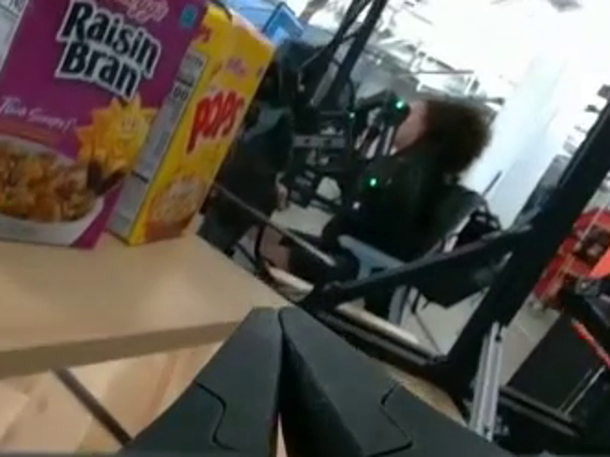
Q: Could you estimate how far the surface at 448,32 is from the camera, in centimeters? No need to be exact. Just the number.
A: 500
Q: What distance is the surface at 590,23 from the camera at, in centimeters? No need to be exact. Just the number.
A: 474
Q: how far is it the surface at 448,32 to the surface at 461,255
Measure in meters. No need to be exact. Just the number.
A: 4.59
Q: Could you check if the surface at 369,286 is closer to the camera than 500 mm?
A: nope
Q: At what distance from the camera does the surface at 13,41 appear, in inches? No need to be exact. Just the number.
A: 8
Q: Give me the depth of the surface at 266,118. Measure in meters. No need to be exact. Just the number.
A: 0.56
